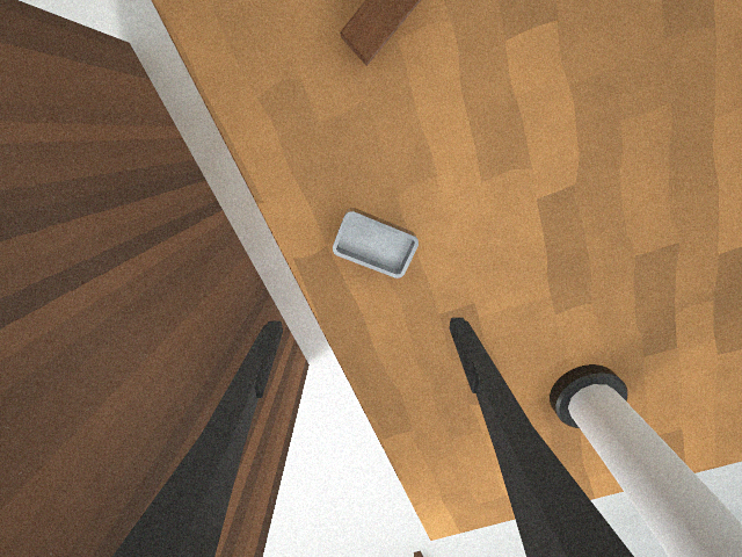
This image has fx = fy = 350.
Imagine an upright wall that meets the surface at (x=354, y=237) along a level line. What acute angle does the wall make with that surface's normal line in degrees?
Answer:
0°
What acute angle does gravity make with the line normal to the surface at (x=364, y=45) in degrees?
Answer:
1°
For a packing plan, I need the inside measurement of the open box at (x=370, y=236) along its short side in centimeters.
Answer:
4.1 cm
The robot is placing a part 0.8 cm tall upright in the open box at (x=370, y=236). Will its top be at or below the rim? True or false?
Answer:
True
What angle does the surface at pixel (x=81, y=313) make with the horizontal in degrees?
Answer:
90°
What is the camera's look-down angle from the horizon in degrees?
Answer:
67°
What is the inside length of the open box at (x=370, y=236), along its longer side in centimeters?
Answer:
7.3 cm
